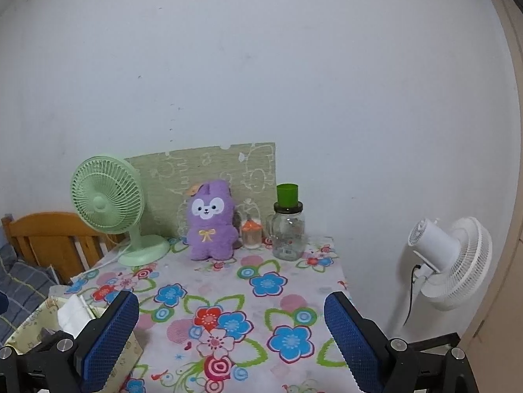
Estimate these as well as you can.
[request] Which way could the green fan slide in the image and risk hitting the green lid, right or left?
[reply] right
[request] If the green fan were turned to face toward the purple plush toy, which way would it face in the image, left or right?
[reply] right
